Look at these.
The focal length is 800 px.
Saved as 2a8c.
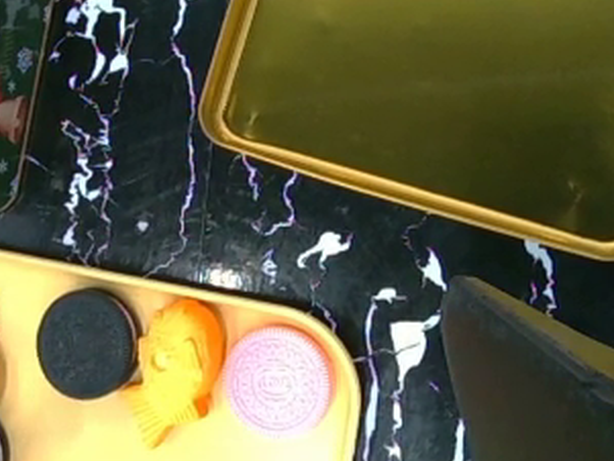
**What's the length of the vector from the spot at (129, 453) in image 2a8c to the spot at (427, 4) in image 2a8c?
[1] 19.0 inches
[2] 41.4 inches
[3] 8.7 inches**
[3] 8.7 inches

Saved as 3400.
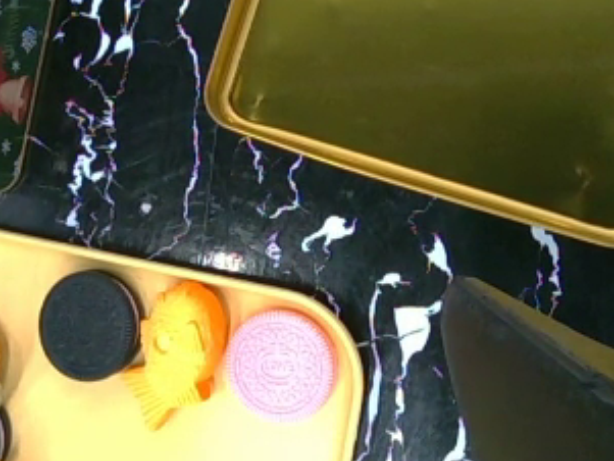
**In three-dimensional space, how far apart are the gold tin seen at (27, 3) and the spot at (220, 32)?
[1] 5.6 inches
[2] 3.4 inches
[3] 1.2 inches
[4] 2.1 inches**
[2] 3.4 inches

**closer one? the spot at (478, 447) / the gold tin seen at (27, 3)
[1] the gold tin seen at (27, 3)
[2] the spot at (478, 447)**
[2] the spot at (478, 447)

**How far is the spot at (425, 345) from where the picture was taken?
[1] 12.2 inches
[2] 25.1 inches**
[1] 12.2 inches

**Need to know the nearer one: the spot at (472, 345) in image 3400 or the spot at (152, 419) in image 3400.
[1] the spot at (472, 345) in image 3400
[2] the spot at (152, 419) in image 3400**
[1] the spot at (472, 345) in image 3400

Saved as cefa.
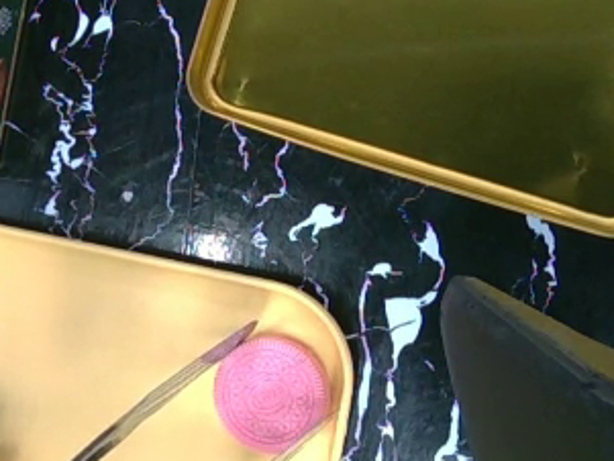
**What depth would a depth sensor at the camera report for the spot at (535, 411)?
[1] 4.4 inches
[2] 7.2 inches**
[1] 4.4 inches

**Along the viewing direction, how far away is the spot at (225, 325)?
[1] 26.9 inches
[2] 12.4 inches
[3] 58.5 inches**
[2] 12.4 inches

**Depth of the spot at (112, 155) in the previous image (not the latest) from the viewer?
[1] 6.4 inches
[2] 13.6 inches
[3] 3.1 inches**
[2] 13.6 inches

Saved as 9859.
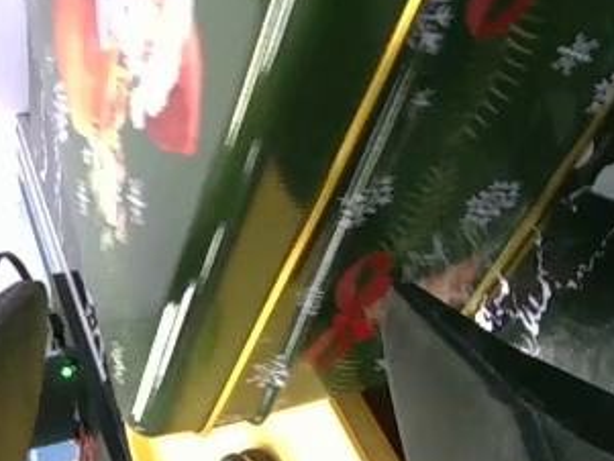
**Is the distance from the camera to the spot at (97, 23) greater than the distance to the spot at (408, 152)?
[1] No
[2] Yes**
[2] Yes

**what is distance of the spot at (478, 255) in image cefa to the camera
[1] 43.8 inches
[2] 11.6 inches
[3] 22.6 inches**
[2] 11.6 inches

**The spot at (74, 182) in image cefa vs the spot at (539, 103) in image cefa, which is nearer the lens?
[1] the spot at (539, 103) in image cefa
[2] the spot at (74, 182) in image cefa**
[1] the spot at (539, 103) in image cefa

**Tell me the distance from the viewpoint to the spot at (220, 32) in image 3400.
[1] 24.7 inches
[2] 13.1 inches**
[2] 13.1 inches

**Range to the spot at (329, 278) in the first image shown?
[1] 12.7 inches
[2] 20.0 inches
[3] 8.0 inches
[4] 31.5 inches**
[1] 12.7 inches

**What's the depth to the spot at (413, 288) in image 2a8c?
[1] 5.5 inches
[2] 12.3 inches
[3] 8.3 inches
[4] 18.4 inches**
[2] 12.3 inches

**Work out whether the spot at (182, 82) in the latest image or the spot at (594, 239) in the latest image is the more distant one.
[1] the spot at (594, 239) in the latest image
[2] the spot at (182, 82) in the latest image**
[1] the spot at (594, 239) in the latest image

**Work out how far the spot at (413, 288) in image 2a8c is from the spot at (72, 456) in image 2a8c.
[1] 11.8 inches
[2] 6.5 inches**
[2] 6.5 inches

